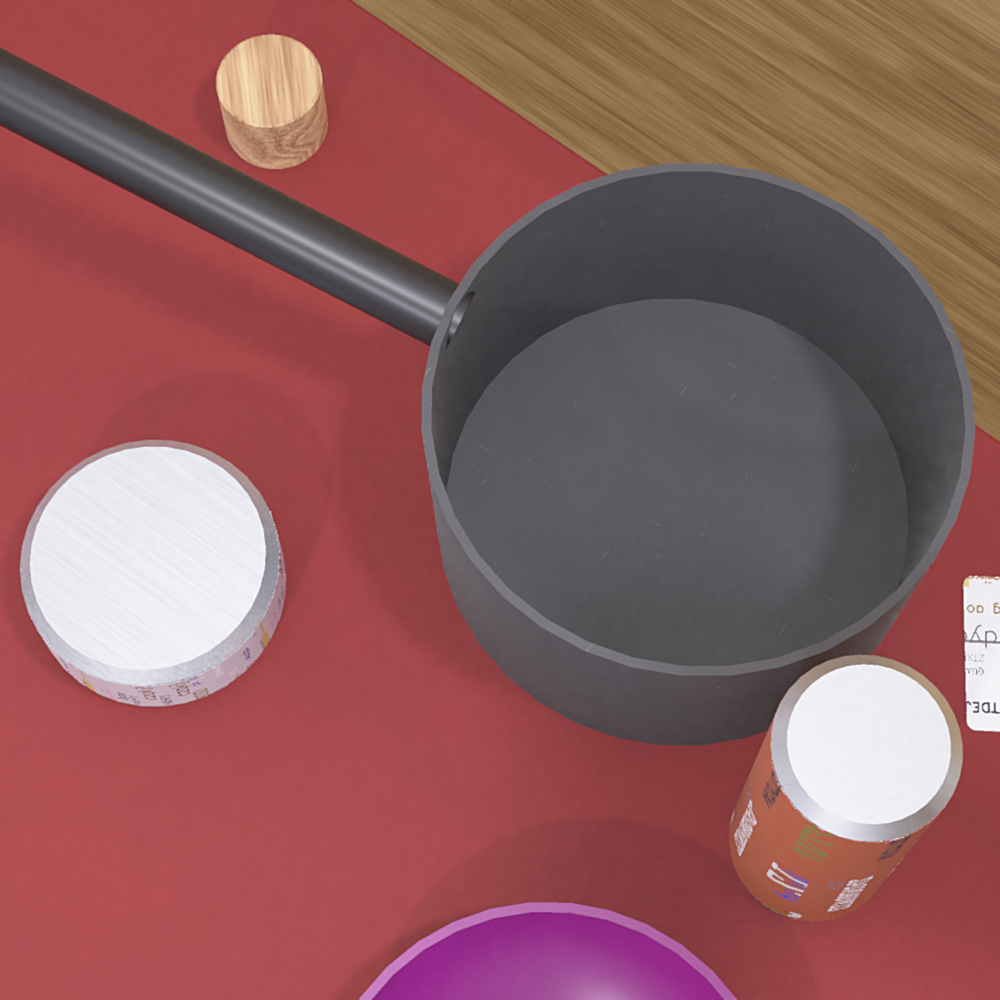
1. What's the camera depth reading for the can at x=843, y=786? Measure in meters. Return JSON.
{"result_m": 0.645}
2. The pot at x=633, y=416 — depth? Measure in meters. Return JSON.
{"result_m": 0.822}
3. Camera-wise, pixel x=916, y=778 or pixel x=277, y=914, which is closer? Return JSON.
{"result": "pixel x=916, y=778"}
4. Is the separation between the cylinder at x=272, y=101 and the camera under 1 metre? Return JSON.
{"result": true}
